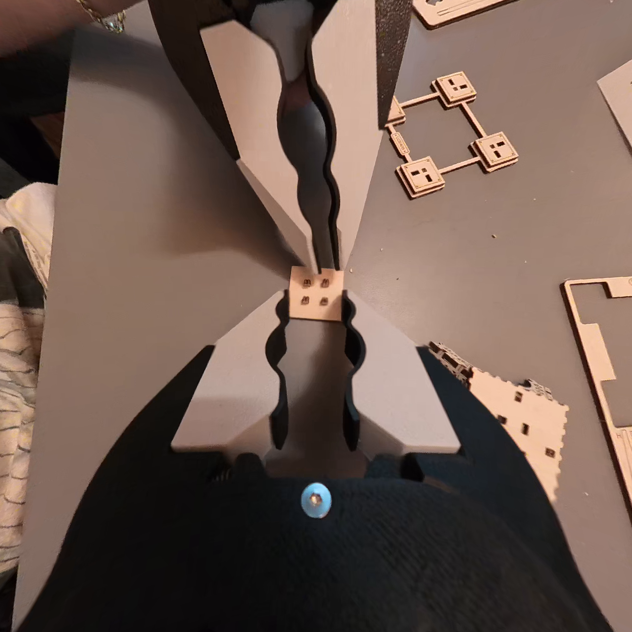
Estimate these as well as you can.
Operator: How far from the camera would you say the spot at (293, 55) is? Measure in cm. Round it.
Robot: 12 cm
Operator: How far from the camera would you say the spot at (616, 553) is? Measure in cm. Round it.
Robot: 14 cm
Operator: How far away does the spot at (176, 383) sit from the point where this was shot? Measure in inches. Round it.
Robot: 3 in
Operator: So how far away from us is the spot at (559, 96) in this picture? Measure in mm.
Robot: 203 mm
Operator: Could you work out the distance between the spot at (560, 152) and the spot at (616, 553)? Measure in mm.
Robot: 246 mm
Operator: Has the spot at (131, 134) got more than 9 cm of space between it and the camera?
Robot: Yes
